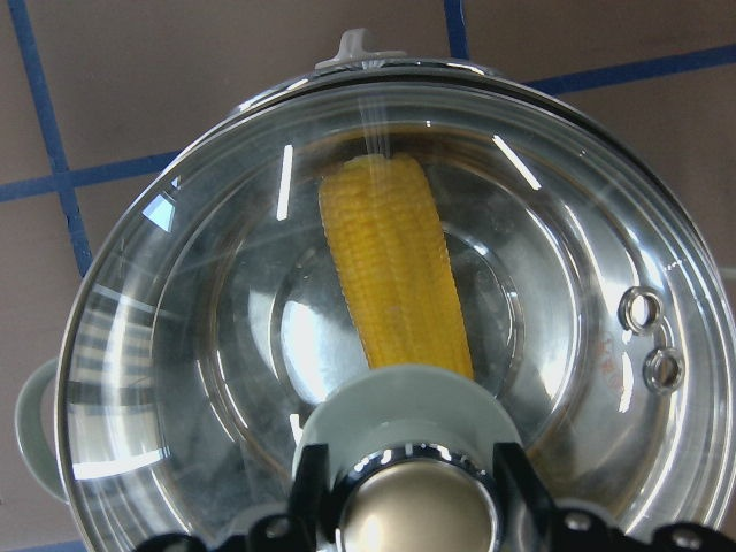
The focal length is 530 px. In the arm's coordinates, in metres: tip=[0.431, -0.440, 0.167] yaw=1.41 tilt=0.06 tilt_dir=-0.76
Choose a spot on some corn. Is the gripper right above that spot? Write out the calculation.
Corn: pixel (391, 276)
Spot straight below the gripper: (410, 472)
Error right in the image ≈ -0.005 m
Error up in the image ≈ 0.049 m
Image right, in the arm's axes = (cos(yaw), sin(yaw)) = (cos(1.41), sin(1.41)) = (0.160, 0.987)
Image up, in the arm's axes = (-sin(yaw), cos(yaw)) = (-0.987, 0.160)
Move = error right × image right + error up × image up = -0.005 × (0.160, 0.987) + 0.049 × (-0.987, 0.160) = (-0.049, 0.003) m
Target = tip + move = (0.431, -0.440) + (-0.049, 0.003) = (0.382, -0.437) m
Distance to move = √((-0.049)² + 0.003²) = 0.049 m
Lined up (within 0.02 m)? 0.049 ≥ 0.02, so no
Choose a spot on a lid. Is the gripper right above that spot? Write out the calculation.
Lid: pixel (208, 345)
Spot straight below the gripper: (410, 472)
Error right in the image ≈ -0.089 m
Error up in the image ≈ 0.017 m
Image right, in the arm's axes = (cos(yaw), sin(yaw)) = (cos(1.41), sin(1.41)) = (0.160, 0.987)
Image up, in the arm's axes = (-sin(yaw), cos(yaw)) = (-0.987, 0.160)
Move = error right × image right + error up × image up = -0.089 × (0.160, 0.987) + 0.017 × (-0.987, 0.160) = (-0.031, -0.085) m
Target = tip + move = (0.431, -0.440) + (-0.031, -0.085) = (0.400, -0.525) m
Distance to move = √((-0.031)² + (-0.085)²) = 0.090 m
Lined up (within 0.02 m)? 0.090 ≥ 0.02, so no
